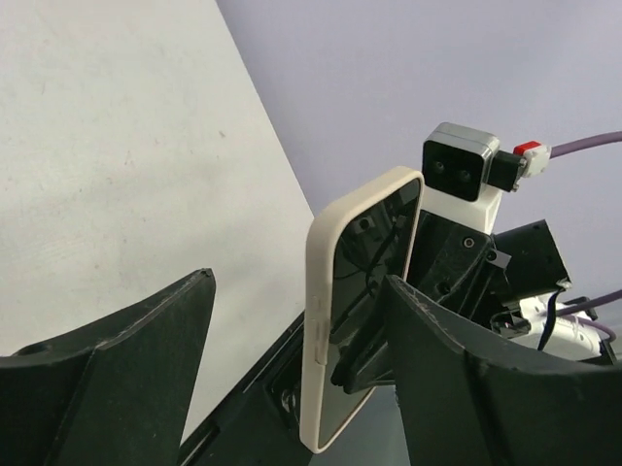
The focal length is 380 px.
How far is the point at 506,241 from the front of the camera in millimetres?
291

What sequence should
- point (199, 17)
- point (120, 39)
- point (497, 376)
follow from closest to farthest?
point (497, 376) < point (120, 39) < point (199, 17)

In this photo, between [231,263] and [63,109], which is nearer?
[63,109]

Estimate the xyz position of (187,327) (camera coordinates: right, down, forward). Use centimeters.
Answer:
(-3.9, 2.9, 12.1)

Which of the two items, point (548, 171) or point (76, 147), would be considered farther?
point (548, 171)

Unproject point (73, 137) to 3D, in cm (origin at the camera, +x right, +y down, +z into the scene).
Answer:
(-23.9, -10.2, 38.4)

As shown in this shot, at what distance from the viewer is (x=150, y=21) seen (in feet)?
1.80

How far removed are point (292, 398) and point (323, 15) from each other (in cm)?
67.3

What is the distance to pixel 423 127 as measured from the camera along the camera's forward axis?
723 mm

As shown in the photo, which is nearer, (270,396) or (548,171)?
(270,396)

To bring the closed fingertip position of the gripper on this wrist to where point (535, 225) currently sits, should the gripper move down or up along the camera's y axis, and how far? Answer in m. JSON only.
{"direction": "up", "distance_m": 0.026}

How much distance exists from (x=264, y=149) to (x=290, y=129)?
116 mm

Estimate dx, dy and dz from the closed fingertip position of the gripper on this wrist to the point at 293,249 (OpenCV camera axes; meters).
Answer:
(-0.021, 0.004, 0.529)

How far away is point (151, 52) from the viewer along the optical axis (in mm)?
527

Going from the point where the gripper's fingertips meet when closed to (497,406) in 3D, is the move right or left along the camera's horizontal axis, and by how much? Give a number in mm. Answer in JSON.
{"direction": "right", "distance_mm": 34}

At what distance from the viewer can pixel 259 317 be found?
1.755 feet

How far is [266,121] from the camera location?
753 mm

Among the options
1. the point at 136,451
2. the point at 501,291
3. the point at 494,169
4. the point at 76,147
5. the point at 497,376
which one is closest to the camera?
the point at 497,376

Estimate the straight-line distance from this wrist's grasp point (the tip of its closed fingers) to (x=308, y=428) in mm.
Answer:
89

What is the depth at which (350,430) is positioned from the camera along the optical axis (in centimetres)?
63.6

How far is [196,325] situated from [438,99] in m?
0.69

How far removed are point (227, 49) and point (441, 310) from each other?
0.74 metres

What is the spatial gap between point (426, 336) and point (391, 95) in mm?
705

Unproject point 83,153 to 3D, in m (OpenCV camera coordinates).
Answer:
(-0.231, -0.085, 0.387)

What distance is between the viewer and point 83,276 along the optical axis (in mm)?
346

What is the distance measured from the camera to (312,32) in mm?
733

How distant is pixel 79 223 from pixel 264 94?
53.5cm
